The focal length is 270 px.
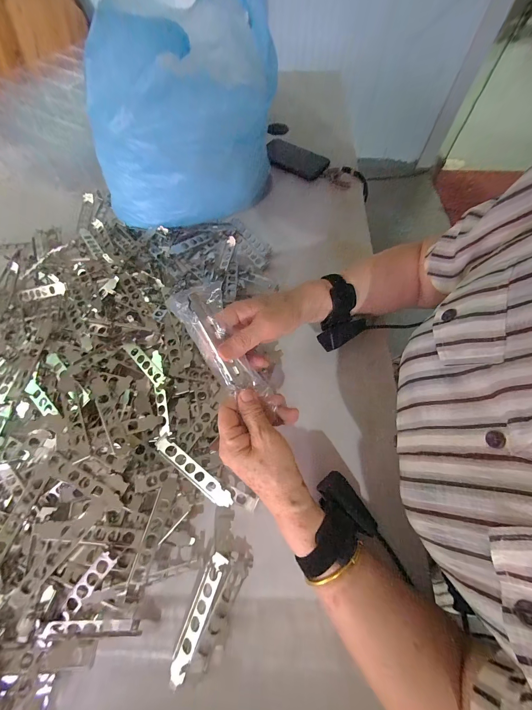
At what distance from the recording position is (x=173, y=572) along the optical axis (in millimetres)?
307

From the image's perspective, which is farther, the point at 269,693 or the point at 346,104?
the point at 346,104

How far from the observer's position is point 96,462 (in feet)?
1.059

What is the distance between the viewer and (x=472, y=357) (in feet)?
0.735

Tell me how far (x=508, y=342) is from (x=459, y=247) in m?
0.134

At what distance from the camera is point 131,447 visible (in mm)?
333

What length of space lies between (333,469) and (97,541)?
11.33 inches

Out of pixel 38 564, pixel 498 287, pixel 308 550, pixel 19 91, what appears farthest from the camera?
pixel 19 91

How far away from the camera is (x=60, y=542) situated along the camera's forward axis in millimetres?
297

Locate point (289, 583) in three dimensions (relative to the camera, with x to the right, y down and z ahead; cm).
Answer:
(2.6, 25.5, 30.3)

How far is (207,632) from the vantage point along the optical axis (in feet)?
0.935

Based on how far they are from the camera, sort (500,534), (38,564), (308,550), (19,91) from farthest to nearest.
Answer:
(19,91) → (38,564) → (308,550) → (500,534)

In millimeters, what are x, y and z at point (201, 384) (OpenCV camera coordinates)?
(-92, 42, 389)

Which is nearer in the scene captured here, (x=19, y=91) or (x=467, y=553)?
(x=467, y=553)

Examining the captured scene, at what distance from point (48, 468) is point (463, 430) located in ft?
1.438

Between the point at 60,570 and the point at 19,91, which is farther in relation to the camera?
the point at 19,91

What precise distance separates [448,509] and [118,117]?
58.1 centimetres

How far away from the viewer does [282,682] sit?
26.7 cm

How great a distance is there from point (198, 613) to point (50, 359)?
371 millimetres

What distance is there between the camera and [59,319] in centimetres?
43.2

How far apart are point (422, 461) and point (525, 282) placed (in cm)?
16.7

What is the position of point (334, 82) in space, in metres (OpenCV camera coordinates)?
(0.167, -0.667, 0.665)

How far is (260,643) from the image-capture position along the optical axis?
283 millimetres
